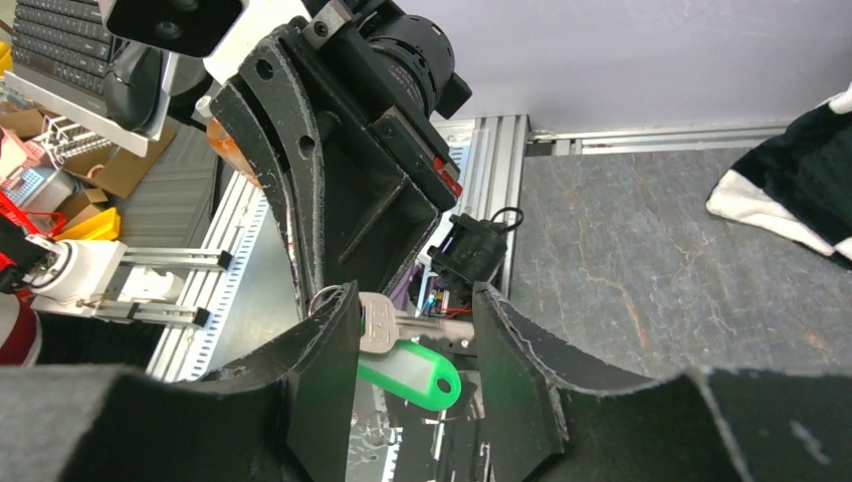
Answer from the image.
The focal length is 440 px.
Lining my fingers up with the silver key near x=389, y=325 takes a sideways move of 1 cm left.
